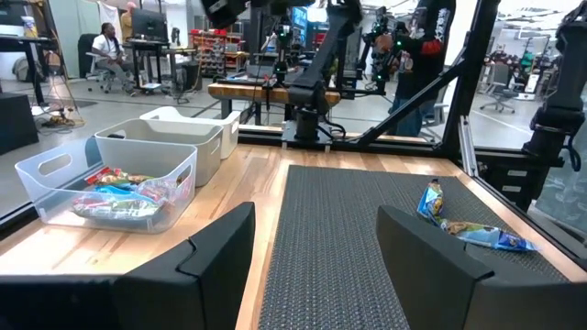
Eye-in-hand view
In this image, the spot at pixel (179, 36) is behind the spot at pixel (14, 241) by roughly 162 inches.
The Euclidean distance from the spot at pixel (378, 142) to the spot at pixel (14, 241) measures 29 inches.
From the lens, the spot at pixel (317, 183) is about 23 inches away.
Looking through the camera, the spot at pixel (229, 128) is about 26 inches away.
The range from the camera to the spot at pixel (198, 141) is 24 inches.
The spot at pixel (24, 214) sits 16 inches from the camera.
